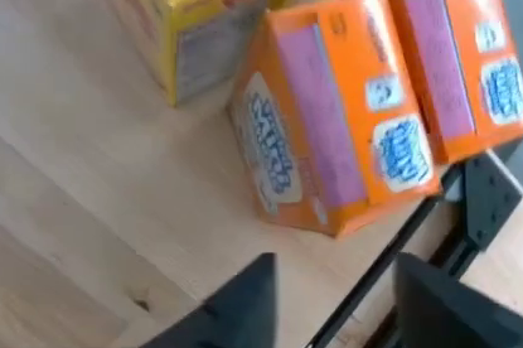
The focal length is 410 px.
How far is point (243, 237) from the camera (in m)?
0.24
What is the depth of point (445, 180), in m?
0.32
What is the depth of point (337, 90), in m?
0.13
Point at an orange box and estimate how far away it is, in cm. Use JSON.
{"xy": [324, 105], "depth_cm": 12.7}
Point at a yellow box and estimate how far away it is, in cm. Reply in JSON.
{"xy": [189, 11], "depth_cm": 12.3}
